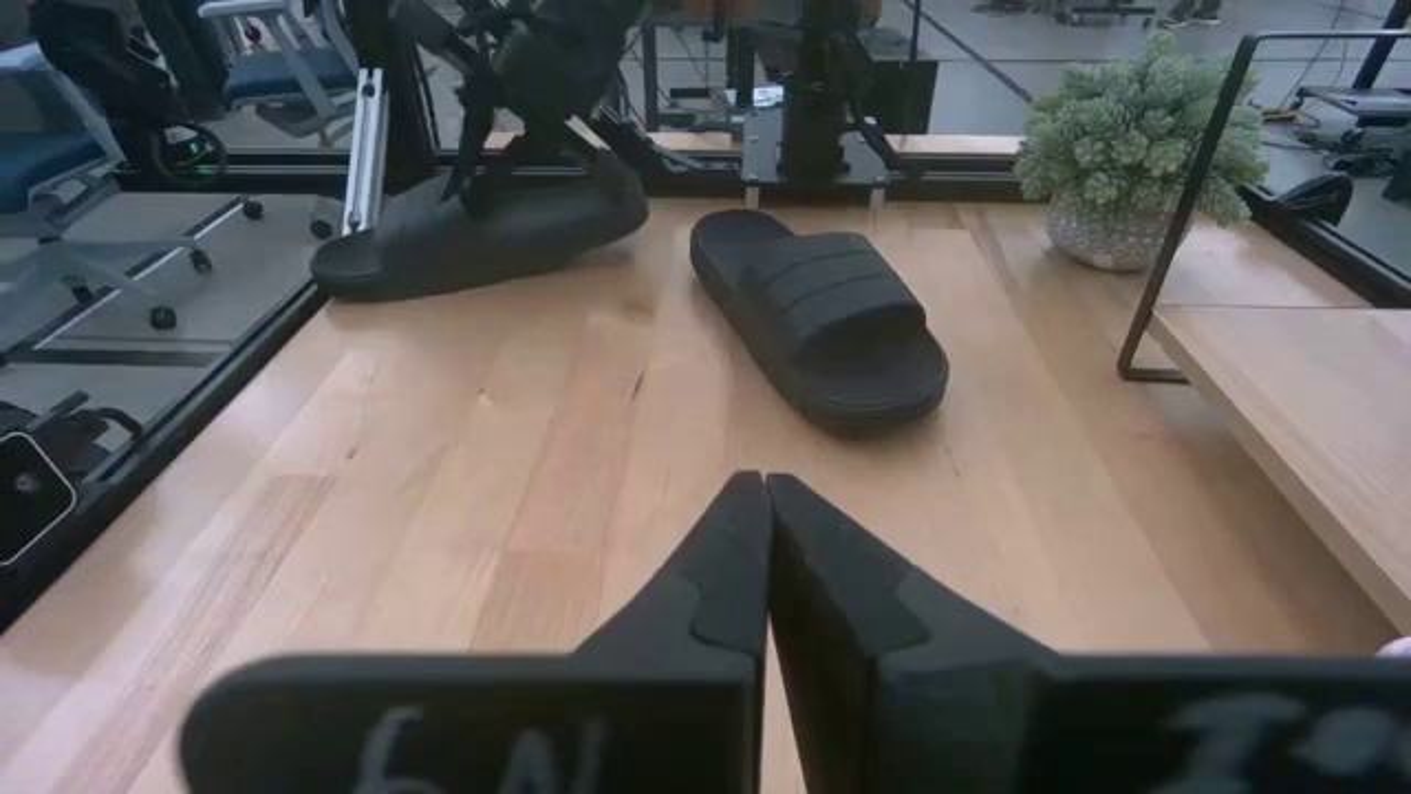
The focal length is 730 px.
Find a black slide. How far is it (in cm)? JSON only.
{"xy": [821, 307], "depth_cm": 37.4}
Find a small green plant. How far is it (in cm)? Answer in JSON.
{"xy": [1114, 131], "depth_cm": 43.7}
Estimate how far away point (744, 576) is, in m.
0.070
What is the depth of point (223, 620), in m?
0.284
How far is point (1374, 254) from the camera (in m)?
0.492
